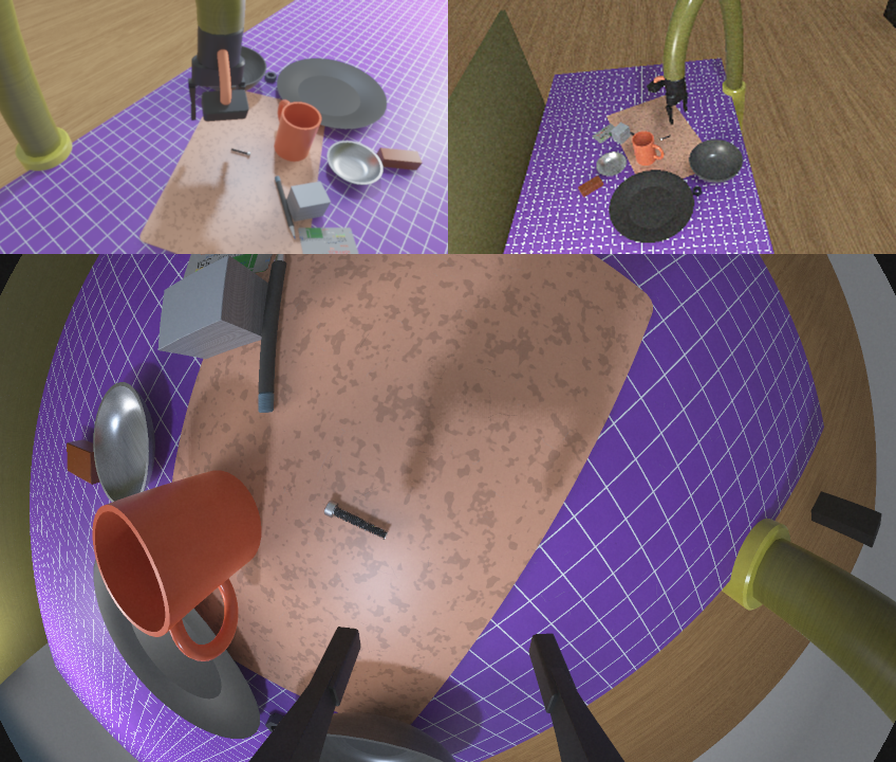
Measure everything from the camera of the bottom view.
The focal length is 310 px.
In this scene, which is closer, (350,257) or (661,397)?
(350,257)

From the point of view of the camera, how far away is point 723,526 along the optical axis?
183 millimetres

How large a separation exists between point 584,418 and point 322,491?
0.157 m

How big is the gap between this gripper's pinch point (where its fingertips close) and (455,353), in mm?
139

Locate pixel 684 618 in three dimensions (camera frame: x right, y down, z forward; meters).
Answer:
(0.211, 0.098, 0.205)

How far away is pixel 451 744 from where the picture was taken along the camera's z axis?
0.775 ft

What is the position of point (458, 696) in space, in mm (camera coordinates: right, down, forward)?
(9, 150, 215)

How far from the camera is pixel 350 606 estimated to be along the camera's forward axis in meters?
0.189

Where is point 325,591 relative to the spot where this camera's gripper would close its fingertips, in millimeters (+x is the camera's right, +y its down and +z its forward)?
(-79, 4, 79)

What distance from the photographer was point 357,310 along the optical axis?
0.464 ft

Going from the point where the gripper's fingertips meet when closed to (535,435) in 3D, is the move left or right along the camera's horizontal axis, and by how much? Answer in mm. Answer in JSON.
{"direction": "right", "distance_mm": 50}

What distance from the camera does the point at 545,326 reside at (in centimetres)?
14.5

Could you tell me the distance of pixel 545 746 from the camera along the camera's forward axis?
1.442 meters

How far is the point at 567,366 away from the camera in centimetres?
15.2

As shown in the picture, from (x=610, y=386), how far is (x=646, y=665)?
1.768 meters

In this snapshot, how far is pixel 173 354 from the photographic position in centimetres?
14.0

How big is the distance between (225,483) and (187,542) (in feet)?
0.183

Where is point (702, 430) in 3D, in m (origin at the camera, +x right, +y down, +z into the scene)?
(0.182, -0.056, 0.163)

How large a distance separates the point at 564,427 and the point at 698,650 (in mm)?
2054

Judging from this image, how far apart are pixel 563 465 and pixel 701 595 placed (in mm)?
189

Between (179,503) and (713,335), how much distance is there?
13.89 inches

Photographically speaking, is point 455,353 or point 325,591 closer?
point 455,353

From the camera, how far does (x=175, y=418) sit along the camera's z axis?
0.153 metres
